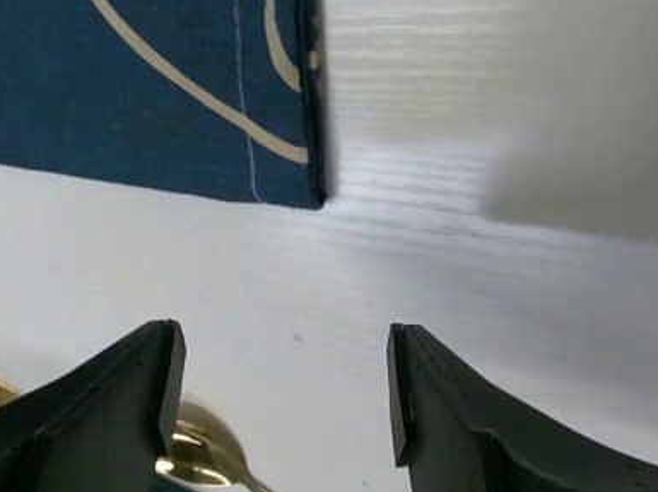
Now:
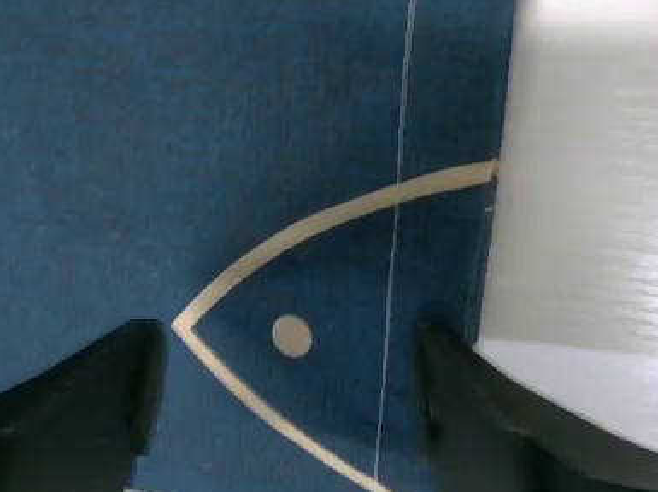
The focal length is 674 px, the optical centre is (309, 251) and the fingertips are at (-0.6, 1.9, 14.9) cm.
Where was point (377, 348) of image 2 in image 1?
out of view
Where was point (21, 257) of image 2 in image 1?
out of view
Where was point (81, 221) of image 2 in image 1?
out of view
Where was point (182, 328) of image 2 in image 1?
out of view
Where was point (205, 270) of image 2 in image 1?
out of view
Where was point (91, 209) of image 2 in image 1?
out of view
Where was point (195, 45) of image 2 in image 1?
out of view
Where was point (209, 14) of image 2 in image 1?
out of view
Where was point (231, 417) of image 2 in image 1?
[126, 68]
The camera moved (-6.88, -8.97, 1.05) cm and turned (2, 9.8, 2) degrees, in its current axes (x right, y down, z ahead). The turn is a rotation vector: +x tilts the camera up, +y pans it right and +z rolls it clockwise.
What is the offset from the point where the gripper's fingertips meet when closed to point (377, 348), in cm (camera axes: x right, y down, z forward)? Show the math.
Same point in image 1: out of view, so can't triangulate
Estimated depth: about 15.6 cm
Right of the camera = (x - centre x) * depth / focal length = (377 - 309) * 15.6 / 674 = 1.6 cm
Down from the camera = (y - centre y) * depth / focal length = (348 - 251) * 15.6 / 674 = 2.2 cm
From the fingertips = (right, down, depth) - fingertips = (1.6, 2.2, 15.6) - (-0.6, 1.9, 14.9) = (2.2, 0.3, 0.7) cm
Would the fingertips close on that exact spot? maybe
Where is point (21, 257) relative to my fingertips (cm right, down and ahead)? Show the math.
Same point in image 1: out of view, so can't triangulate
Estimated depth: about 17.3 cm
Right of the camera = (x - centre x) * depth / focal length = (21 - 309) * 17.3 / 674 = -7.4 cm
Down from the camera = (y - centre y) * depth / focal length = (257 - 251) * 17.3 / 674 = 0.2 cm
From the fingertips = (right, down, depth) - fingertips = (-7.4, 0.2, 17.3) - (-0.6, 1.9, 14.9) = (-6.8, -1.7, 2.4) cm
Would the fingertips close on that exact spot? no
